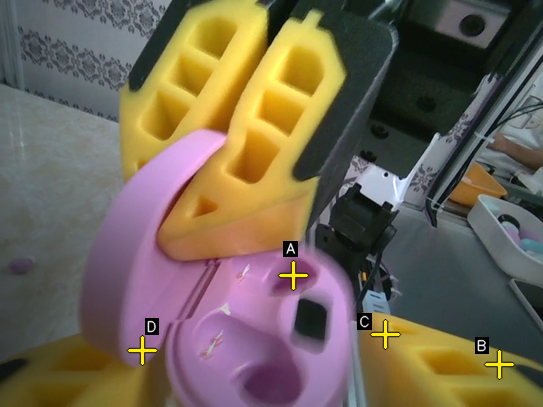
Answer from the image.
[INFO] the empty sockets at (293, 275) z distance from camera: 99 millimeters
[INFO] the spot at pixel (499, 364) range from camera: 64 millimeters
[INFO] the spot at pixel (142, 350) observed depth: 63 millimeters
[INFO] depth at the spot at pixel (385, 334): 76 millimeters
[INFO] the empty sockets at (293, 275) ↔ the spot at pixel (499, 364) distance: 52 millimeters
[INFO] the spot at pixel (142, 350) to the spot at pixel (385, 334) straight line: 53 millimeters
